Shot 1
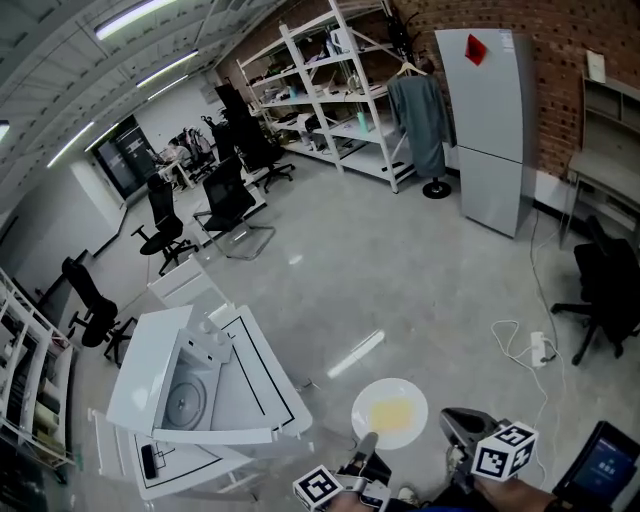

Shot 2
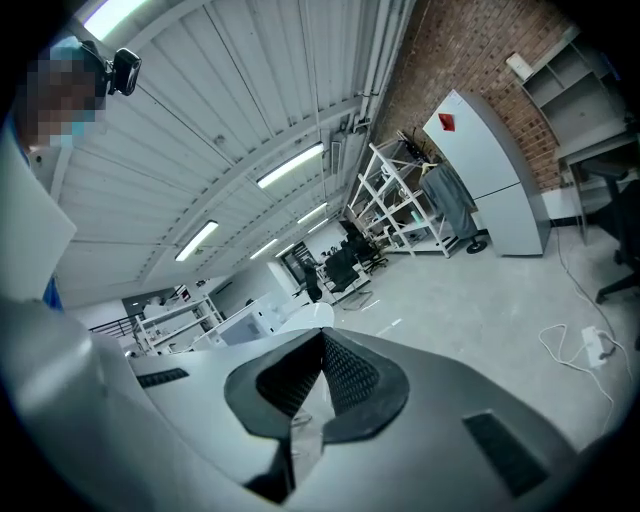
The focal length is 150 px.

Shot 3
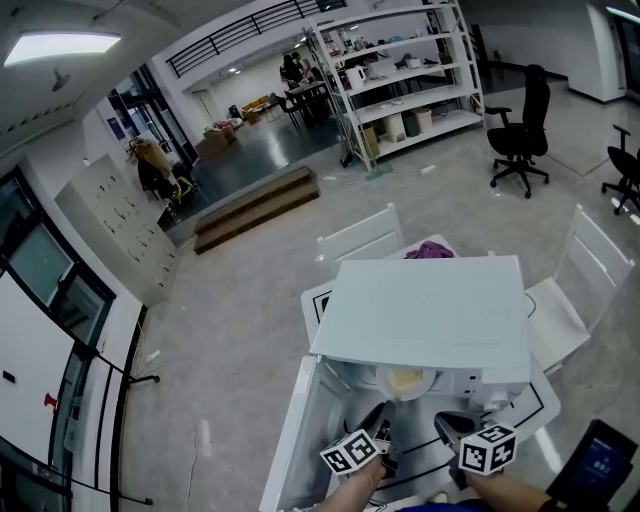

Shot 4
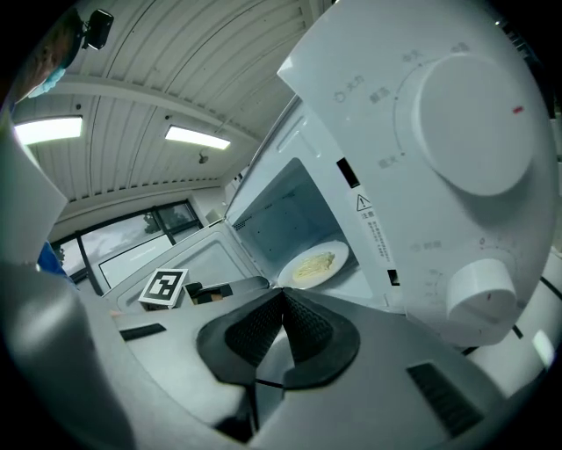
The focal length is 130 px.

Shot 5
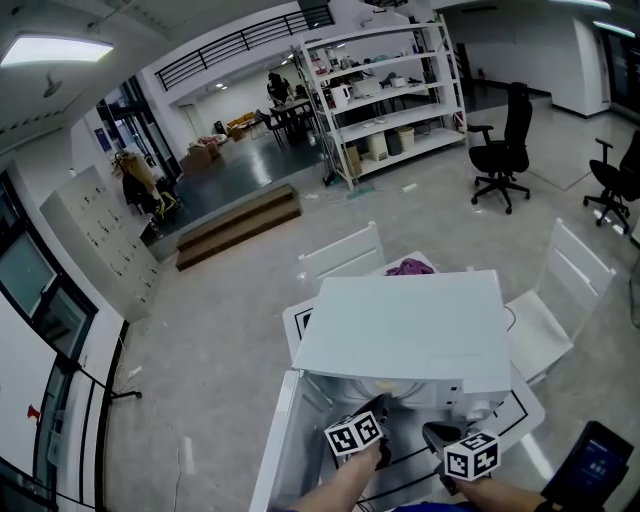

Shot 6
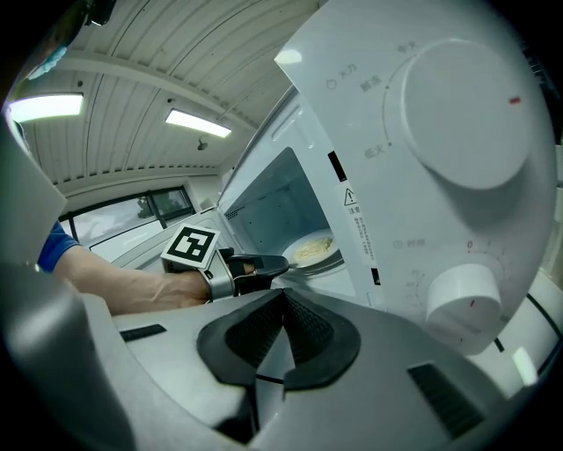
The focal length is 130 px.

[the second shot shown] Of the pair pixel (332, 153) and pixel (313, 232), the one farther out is pixel (313, 232).
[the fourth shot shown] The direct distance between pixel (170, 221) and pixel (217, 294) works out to 11.0 ft.
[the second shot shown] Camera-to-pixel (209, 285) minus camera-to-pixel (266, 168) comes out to 4.4 ft.
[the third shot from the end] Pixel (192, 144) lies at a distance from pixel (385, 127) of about 9.3 ft.
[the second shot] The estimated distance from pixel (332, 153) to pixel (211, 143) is 7.2 ft.
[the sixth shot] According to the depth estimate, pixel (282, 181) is 1.3 ft from the camera.
